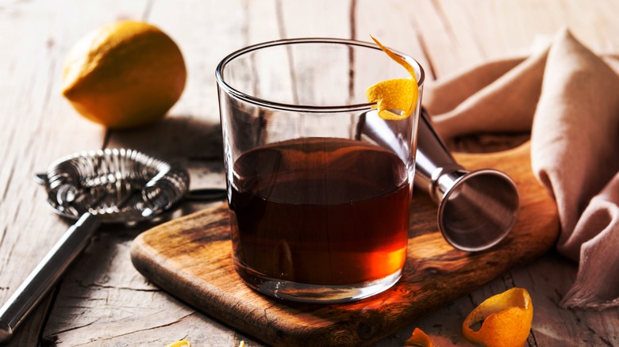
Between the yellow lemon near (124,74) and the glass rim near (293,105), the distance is 20.9 cm.
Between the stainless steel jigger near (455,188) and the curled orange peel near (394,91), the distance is 9.2 cm.
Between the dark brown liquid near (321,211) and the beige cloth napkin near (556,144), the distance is 16.9 cm.
